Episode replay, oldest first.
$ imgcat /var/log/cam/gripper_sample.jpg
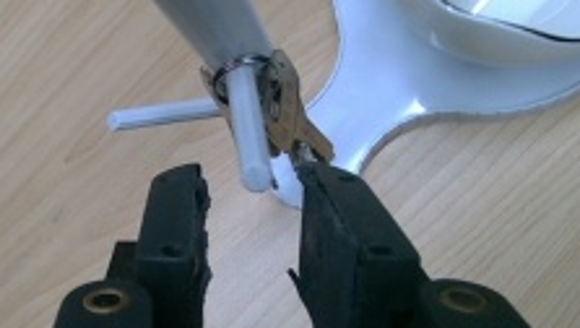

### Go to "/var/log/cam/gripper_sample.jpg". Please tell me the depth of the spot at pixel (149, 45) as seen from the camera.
38.3 cm.

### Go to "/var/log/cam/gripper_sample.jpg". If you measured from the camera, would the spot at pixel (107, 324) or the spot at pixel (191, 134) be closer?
The spot at pixel (107, 324).

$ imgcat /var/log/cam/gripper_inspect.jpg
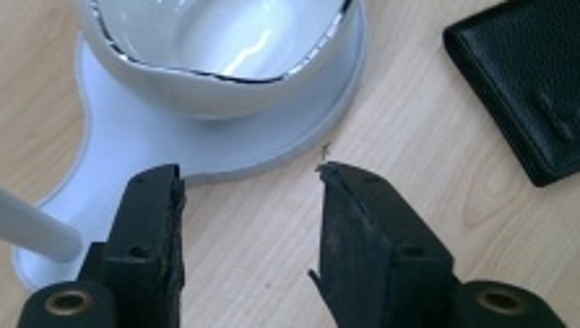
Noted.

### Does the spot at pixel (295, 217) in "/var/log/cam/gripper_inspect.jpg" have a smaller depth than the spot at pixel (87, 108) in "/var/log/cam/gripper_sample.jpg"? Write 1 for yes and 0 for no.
1

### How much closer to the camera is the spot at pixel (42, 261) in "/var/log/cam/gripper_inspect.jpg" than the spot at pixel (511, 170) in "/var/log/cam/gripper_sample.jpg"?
4.8 cm.

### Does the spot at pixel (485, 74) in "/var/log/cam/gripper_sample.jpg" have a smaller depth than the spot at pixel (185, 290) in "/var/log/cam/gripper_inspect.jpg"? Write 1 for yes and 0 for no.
0

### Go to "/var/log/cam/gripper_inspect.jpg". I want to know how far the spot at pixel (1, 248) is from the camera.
30.0 cm.

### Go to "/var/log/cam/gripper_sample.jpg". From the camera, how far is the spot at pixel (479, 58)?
29.4 cm.

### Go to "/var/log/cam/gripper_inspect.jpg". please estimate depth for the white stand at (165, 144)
30.3 cm.

